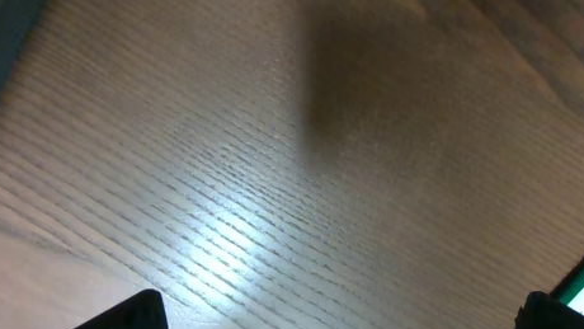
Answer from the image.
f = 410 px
The image puts pixel 292,172 at a depth of 19.6 centimeters.
The image puts pixel 376,27 at a depth of 18.2 centimeters.
The image puts pixel 258,201 at a depth of 20.0 centimeters.
The image puts pixel 296,288 at a depth of 20.5 centimeters.
